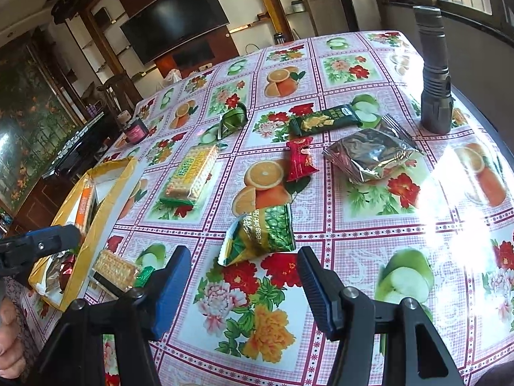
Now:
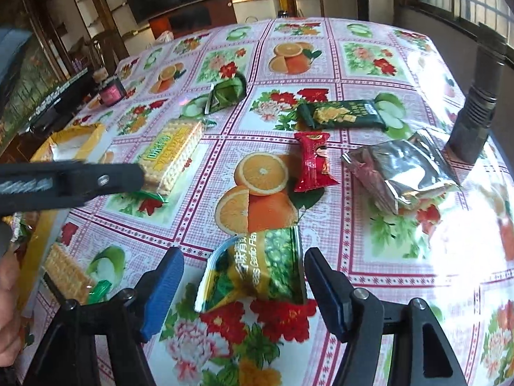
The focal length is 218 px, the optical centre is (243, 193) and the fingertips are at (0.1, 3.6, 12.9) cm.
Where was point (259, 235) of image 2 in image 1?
[261, 211]
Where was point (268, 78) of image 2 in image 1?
[265, 103]
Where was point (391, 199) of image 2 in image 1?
[357, 172]
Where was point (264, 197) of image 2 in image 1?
[266, 191]
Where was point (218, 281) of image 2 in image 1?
[234, 243]
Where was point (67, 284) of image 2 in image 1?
[116, 275]
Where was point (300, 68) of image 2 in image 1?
[289, 90]
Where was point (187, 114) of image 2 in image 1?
[204, 141]
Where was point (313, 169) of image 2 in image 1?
[299, 163]
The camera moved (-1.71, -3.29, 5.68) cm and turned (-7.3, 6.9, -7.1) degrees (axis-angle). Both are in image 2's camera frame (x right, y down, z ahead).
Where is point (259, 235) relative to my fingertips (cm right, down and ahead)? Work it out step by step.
Match in image 1: (261, 211)
Lens distortion: small
Corrected for the turn = (261, 211) rotated by (7.3, -6.9, 7.1) degrees = (234, 184)
Parallax in y = 184 - 235 = -51 px
Pixels from centre = 184 - 193 = -9 px
Depth = (focal length * move down - pixels from centre * move ahead) / parallax = (218 * (-3.29) - (-9) * 5.68) / (-51) = (-717.22 - (-51.12)) / (-51) = -666.1 / (-51) = 13.1 cm
Right of the camera = (x - centre x) * depth / focal length = (259 - 243) * 13.1 / 218 = 1.0 cm
Down from the camera = (y - centre y) * depth / focal length = (235 - 193) * 13.1 / 218 = 2.5 cm
Offset = (right, down, depth) - fingertips = (1.0, 2.5, 13.1) - (0.1, 3.6, 12.9) = (0.9, -1.1, 0.2) cm
Between the fingers? yes
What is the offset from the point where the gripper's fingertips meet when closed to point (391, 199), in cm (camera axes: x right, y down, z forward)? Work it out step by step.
Match in image 1: (357, 172)
Lens distortion: too large to triangulate
Estimated depth ~ 11.9 cm
Right of the camera ~ 9.7 cm
Down from the camera ~ 0.4 cm
Offset = (right, down, depth) - fingertips = (9.7, 0.4, 11.9) - (0.1, 3.6, 12.9) = (9.6, -3.2, -1.0) cm
Between the fingers? no
